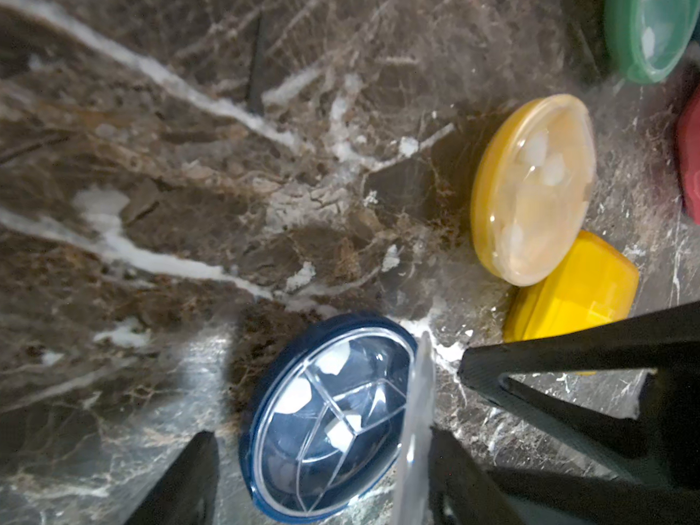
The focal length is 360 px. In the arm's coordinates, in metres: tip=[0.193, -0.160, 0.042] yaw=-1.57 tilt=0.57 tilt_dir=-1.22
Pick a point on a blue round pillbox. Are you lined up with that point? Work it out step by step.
Blue round pillbox: at (328, 417)
Spot straight below the gripper: (286, 405)
Gap right in the image ≈ 0.020 m
Gap up in the image ≈ -0.018 m
Image right, in the arm's axes = (cos(yaw), sin(yaw)) = (cos(-1.57), sin(-1.57)) = (0.001, -1.000)
Image up, in the arm's axes = (-sin(yaw), cos(yaw)) = (1.000, 0.001)
Move = gap right × image right + gap up × image up = 0.020 × (0.001, -1.000) + (-0.018) × (1.000, 0.001) = (-0.018, -0.020) m
Target = tip + move = (0.193, -0.160) + (-0.018, -0.020) = (0.175, -0.180) m
Distance to move = √((-0.018)² + (-0.020)²) = 0.027 m
Lined up (within 0.02 m)? 0.027 ≥ 0.02, so no
